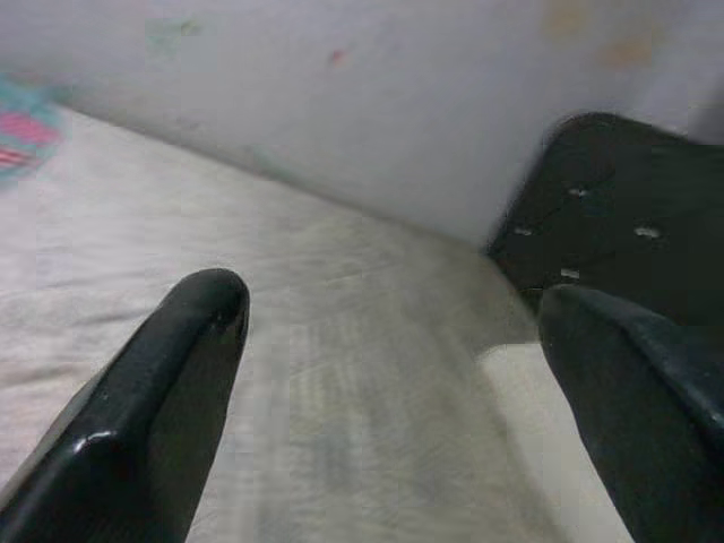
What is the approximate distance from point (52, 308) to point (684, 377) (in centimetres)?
69.0

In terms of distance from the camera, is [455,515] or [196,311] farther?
[455,515]

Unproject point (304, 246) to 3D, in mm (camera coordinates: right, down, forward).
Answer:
(-139, -58, 1039)

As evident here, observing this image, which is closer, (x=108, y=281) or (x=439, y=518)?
(x=439, y=518)

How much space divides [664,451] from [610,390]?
13mm

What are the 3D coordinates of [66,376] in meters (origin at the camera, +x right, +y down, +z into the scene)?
(-0.334, 0.116, 0.510)

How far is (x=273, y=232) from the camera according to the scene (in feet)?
3.39

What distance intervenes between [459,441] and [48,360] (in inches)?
21.73

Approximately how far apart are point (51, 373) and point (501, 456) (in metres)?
0.61

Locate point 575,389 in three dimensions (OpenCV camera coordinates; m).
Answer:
(0.040, 0.022, 0.088)

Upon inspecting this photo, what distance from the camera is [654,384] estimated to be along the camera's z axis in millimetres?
67

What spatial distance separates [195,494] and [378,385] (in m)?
0.66

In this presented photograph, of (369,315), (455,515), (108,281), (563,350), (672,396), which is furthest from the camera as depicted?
(369,315)

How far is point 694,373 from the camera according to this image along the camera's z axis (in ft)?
0.21

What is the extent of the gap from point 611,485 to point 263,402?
1.841ft

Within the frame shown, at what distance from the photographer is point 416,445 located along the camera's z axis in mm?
644

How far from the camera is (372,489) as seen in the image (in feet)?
1.79

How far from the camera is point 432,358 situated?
0.86 meters

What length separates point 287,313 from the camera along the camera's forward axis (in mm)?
787

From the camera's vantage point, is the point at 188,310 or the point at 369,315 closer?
the point at 188,310

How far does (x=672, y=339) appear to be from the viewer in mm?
72

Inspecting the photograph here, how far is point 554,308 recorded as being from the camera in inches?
3.88

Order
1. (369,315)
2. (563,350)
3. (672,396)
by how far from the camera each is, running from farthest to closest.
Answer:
1. (369,315)
2. (563,350)
3. (672,396)
